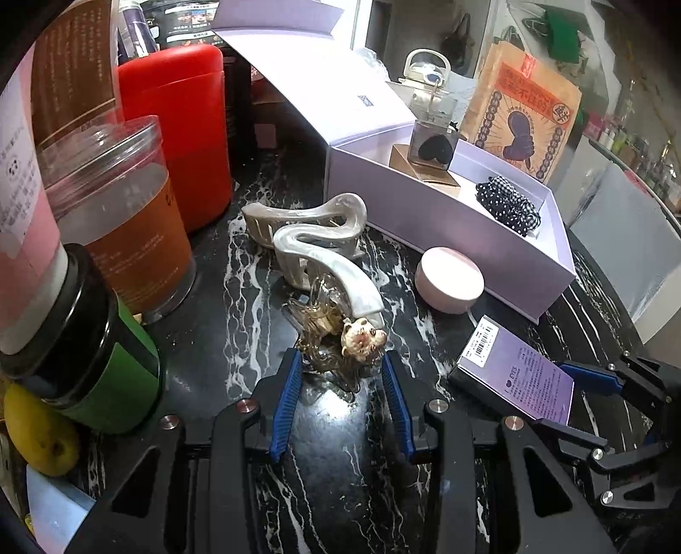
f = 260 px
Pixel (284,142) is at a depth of 0.319 m.
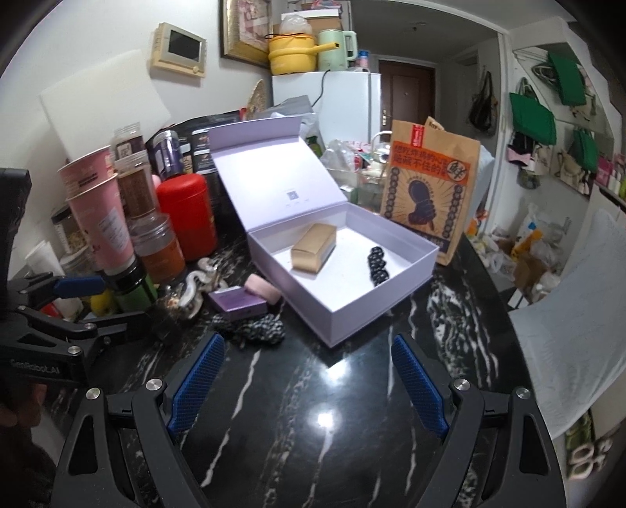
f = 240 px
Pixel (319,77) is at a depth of 0.842 m.
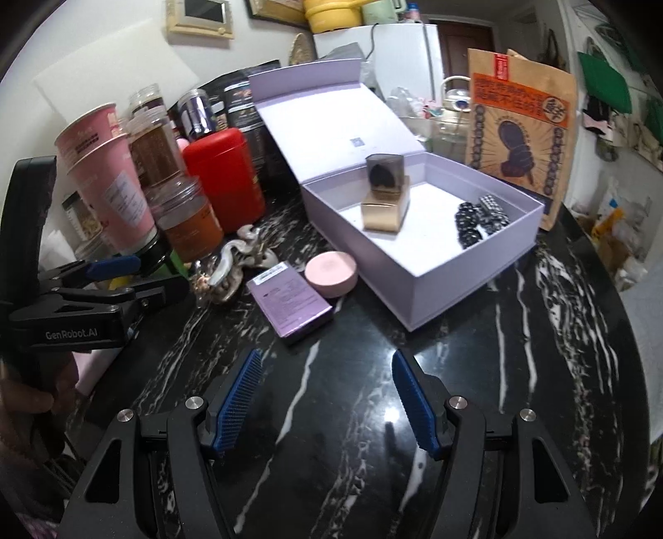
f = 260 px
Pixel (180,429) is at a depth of 0.060 m.
